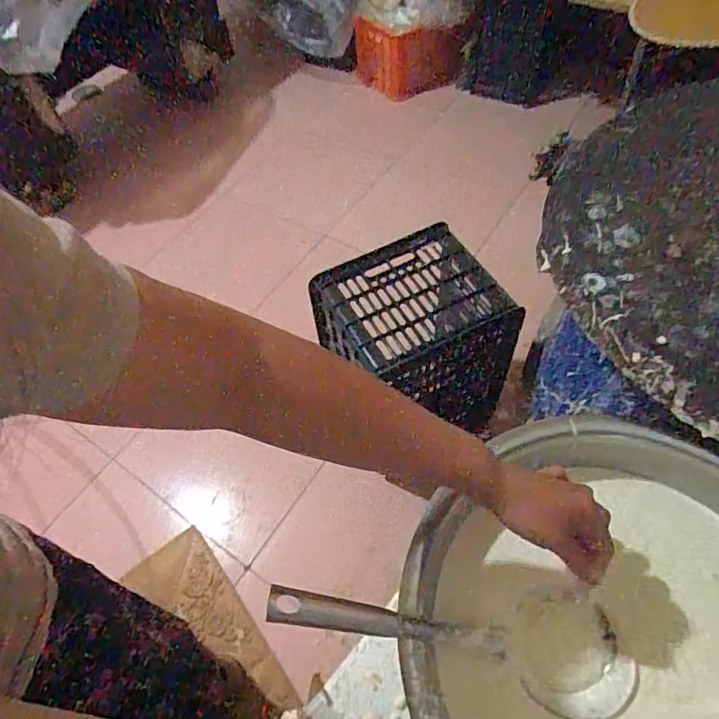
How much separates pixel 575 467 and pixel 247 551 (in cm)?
77.5

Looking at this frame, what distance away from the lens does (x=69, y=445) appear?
116.0cm

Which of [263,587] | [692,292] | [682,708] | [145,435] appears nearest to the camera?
[682,708]

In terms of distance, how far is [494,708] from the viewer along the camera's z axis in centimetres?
46.4

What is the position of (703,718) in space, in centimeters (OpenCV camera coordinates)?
(29.0, 30.4, 45.1)

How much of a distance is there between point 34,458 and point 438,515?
1.020 m

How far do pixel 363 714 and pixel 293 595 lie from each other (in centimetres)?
20.8

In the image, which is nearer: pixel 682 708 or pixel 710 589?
pixel 682 708

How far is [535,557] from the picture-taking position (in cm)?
53.0

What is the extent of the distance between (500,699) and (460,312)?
56.2 cm

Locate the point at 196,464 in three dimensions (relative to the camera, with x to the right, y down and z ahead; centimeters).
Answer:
(-38.8, 24.9, 118.5)

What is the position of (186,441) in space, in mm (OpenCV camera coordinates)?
(-417, 196, 1199)

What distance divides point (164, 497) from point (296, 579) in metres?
0.357

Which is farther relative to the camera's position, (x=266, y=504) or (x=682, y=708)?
(x=266, y=504)

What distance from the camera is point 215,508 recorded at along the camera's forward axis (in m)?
1.144

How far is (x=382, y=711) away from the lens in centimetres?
52.1

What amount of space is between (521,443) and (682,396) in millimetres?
154

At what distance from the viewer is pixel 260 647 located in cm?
99.3

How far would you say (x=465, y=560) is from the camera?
52.3cm

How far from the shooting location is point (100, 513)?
1.115 meters

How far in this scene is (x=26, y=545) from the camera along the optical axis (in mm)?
528

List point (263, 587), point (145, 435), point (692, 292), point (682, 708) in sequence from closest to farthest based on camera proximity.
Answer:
1. point (682, 708)
2. point (692, 292)
3. point (263, 587)
4. point (145, 435)

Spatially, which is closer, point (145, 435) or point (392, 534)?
point (392, 534)
